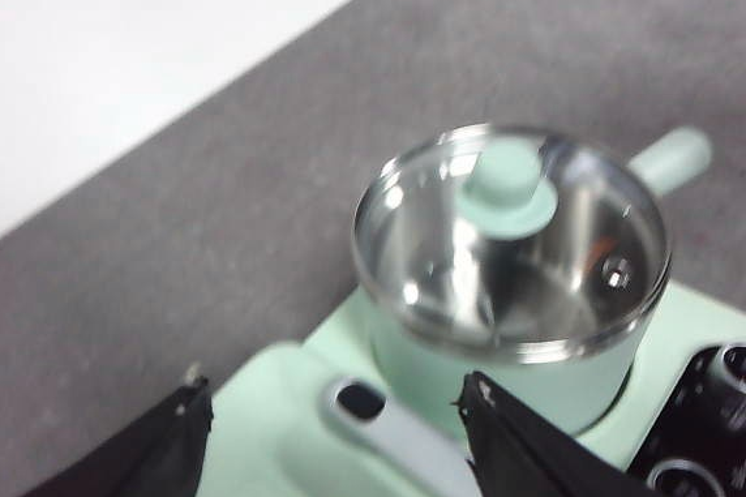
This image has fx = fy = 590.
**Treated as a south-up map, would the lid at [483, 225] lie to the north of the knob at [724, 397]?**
No

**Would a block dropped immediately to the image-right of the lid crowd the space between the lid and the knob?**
Yes

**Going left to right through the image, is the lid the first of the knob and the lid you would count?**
Yes

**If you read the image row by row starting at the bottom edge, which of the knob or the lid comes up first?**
The knob

